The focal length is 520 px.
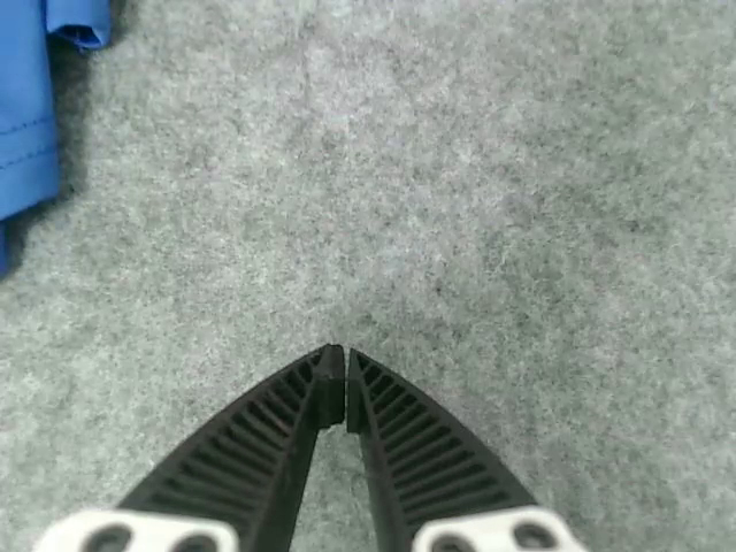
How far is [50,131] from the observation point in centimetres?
13.3

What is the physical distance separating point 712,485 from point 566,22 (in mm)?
131

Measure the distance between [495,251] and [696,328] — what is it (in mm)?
58

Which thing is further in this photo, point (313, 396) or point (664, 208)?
point (664, 208)

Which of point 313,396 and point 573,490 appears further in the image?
point 573,490

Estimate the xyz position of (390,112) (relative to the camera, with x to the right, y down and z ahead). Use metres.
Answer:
(0.003, -0.046, 0.146)

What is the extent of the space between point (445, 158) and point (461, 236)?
0.023m

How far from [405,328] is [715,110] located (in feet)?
0.353

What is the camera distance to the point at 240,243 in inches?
5.58

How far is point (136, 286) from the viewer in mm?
140

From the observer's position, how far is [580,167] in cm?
14.5

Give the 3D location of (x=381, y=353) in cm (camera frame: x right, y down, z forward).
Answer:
(0.1, 2.1, 13.8)

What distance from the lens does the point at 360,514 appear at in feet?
0.423

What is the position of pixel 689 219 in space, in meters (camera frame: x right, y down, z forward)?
(0.086, -0.016, 0.144)

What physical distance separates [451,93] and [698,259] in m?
0.082

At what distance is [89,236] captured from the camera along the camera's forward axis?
14.1 centimetres

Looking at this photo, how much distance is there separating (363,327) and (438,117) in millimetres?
62

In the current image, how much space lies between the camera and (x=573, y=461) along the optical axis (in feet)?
0.433

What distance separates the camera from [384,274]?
141 mm

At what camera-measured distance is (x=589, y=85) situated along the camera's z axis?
147 millimetres
